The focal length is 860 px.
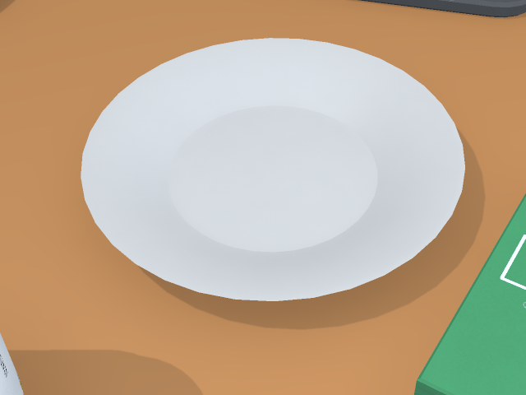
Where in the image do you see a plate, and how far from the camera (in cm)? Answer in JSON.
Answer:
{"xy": [273, 169], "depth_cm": 40.6}

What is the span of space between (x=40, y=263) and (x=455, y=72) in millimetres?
237

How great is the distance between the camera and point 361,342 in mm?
341

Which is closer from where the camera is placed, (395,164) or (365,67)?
(395,164)

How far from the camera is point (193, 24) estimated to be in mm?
498

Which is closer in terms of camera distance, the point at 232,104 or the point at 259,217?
the point at 259,217

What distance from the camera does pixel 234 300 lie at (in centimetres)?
35.8

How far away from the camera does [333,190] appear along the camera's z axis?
395 mm

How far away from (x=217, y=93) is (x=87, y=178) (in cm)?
8.9

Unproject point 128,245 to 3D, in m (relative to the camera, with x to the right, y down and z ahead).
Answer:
(-0.055, 0.020, 0.356)

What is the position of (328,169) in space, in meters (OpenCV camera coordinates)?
(0.031, -0.013, 0.405)

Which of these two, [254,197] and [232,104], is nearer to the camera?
[254,197]

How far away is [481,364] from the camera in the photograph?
0.832ft

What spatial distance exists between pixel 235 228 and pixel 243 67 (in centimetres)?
10.4

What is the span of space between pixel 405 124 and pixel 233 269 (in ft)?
0.389

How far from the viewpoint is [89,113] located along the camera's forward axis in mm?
444

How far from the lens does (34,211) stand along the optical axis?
39.7 centimetres

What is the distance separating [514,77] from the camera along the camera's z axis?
455mm
